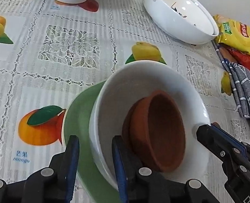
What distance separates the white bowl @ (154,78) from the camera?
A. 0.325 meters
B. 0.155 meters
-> B
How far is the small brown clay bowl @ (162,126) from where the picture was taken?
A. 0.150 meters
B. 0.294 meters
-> A
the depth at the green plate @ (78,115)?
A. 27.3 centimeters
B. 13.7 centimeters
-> B
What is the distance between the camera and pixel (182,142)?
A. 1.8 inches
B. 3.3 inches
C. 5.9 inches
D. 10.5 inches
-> C
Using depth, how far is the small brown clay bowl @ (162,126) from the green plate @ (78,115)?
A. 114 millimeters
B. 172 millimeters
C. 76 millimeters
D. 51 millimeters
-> C
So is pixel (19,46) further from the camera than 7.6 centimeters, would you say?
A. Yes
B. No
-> A
